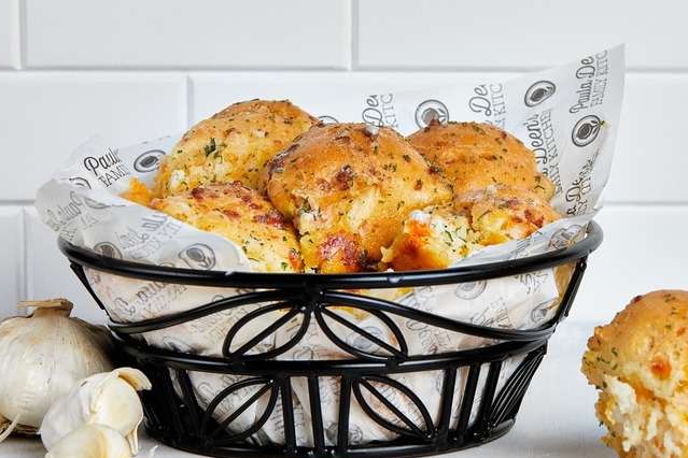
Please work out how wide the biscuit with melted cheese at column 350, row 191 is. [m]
Around 0.069 metres.

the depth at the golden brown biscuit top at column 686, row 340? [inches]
Around 24.7 inches.

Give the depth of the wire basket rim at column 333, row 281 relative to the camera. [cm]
Around 61.3 centimetres.

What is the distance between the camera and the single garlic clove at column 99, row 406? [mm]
Around 663 millimetres.

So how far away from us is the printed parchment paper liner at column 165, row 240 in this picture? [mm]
Around 637 millimetres.

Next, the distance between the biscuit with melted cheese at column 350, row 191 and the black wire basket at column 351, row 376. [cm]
Around 7.9 centimetres.

